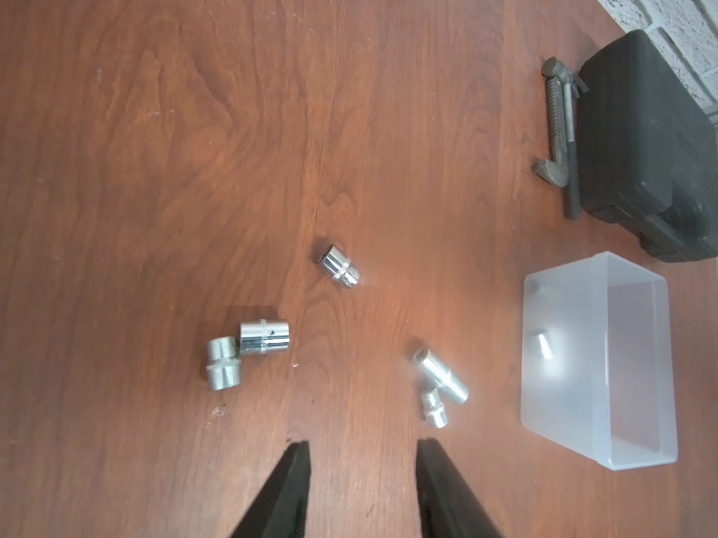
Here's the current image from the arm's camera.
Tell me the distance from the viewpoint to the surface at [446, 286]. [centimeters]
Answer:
Approximately 24.4 cm.
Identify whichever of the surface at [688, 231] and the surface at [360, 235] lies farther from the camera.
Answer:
The surface at [688, 231].
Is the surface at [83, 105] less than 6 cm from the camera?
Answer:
No.
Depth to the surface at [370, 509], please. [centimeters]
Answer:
Approximately 19.3 cm.
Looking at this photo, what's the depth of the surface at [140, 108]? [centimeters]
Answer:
Approximately 16.3 cm.
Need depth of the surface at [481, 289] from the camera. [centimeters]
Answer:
Approximately 26.3 cm.
